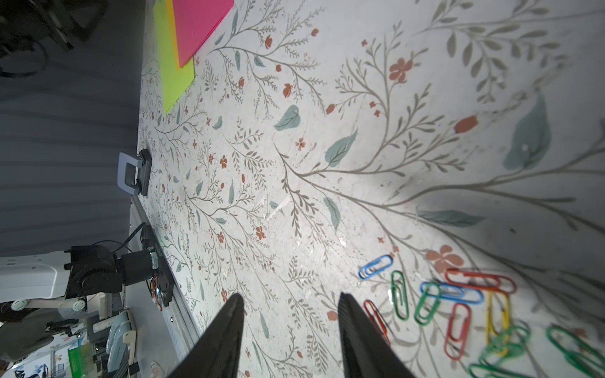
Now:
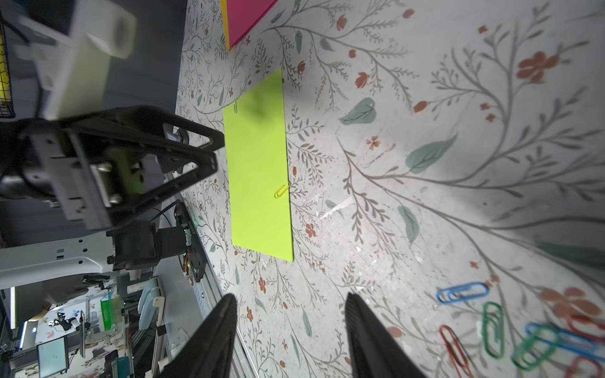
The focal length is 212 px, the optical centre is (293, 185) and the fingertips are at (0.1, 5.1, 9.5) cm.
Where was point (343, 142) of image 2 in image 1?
[278, 146]
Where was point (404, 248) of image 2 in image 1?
[331, 235]
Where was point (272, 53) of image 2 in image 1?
[217, 71]
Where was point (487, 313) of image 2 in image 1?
[394, 281]
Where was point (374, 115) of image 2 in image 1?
[299, 120]
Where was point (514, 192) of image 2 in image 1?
[399, 173]
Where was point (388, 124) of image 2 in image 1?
[309, 127]
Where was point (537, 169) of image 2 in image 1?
[411, 151]
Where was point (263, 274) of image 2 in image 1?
[225, 284]
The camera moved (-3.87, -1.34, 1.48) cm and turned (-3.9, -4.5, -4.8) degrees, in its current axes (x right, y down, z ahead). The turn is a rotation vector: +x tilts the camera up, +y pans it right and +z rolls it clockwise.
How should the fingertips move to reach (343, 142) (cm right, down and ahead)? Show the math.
Match in image 1: (278, 146)
Lens distortion: small
With the camera's turn undone = (278, 146) rotated by (3.9, 4.5, 4.8) degrees = (299, 131)
Parallax in x = 299 − 343 = -44 px
Pixels from centre = 299 − 293 = 6 px
Depth = (focal length × move right − pixels from centre × move ahead) ÷ parallax = (212 × (-3.87) − 6 × 1.48) ÷ (-44) = (-820.44 − 8.88) ÷ (-44) = -829.32 ÷ (-44) = 18.8 cm
Right of the camera ≈ 4.5 cm
Down from the camera ≈ -3.6 cm
Offset = (right, down, depth) − fingertips = (4.5, -3.6, 18.8) − (0.1, 5.1, 9.5) = (4.4, -8.7, 9.3) cm
Between the fingers? no
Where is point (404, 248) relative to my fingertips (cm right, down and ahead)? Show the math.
Match in image 1: (331, 235)
Lens distortion: small
With the camera's turn undone = (331, 235) rotated by (3.9, 4.5, 4.8) degrees = (344, 224)
Parallax in x = 344 − 404 = -60 px
Pixels from centre = 344 − 293 = 51 px
Depth = (focal length × move right − pixels from centre × move ahead) ÷ parallax = (212 × (-3.87) − 51 × 1.48) ÷ (-60) = (-820.44 − 75.48) ÷ (-60) = -895.92 ÷ (-60) = 14.9 cm
Right of the camera ≈ 7.9 cm
Down from the camera ≈ 4.1 cm
Offset = (right, down, depth) − fingertips = (7.9, 4.1, 14.9) − (0.1, 5.1, 9.5) = (7.8, -1.0, 5.4) cm
Between the fingers? no
